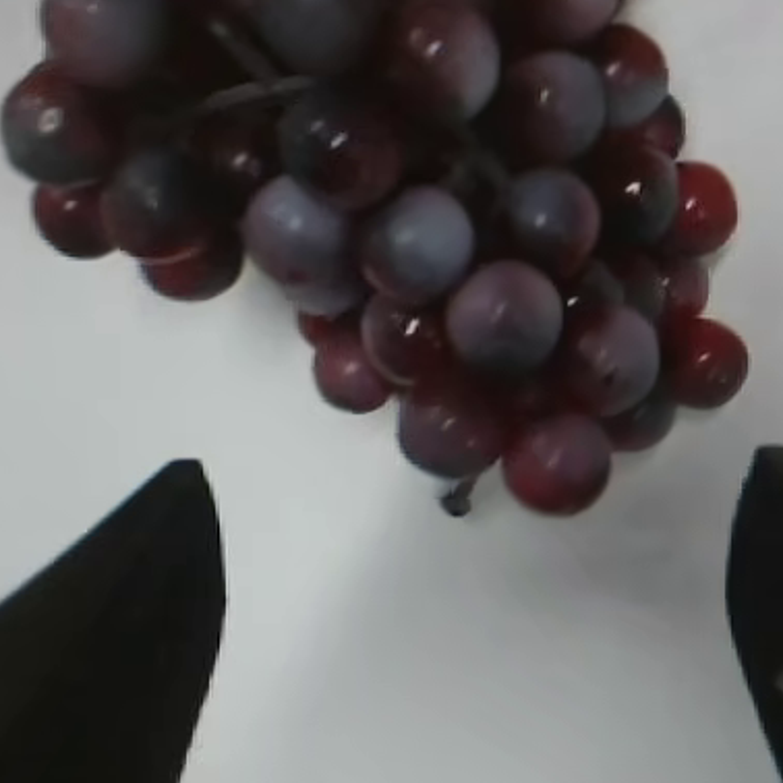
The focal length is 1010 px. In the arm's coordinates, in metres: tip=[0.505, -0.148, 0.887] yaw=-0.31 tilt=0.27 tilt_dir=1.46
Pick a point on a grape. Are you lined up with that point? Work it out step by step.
Grape: pixel (425, 181)
Going straight down, the gripper lands at: (487, 466)
Error right in the picture: about -0.009 m
Error up in the picture: about 0.041 m
Picture right, in the arm's axes = (cos(yaw), sin(yaw)) = (cos(-0.31), sin(-0.31)) = (0.952, -0.305)
Picture up, in the arm's axes = (-sin(yaw), cos(yaw)) = (0.305, 0.952)
Move = error right * picture right + error up * picture up = -0.009 * (0.952, -0.305) + 0.041 * (0.305, 0.952) = (0.004, 0.042) m
Goal = tip + move = (0.505, -0.148) + (0.004, 0.042) = (0.509, -0.106) m
Distance to move = sqrt(0.004^2 + 0.042^2) = 0.042 m
Lined up (within 0.02 m)? 0.042 >= 0.02, so no
